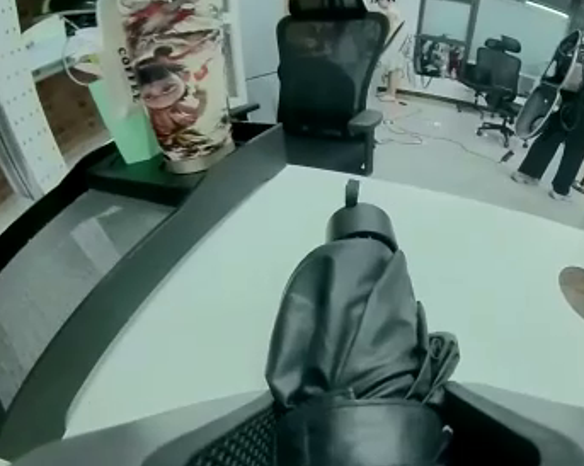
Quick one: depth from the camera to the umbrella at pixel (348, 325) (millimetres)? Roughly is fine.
Roughly 84 millimetres.
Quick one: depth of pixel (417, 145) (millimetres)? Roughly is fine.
Roughly 2269 millimetres.
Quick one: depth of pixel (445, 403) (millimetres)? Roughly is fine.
Roughly 68 millimetres.
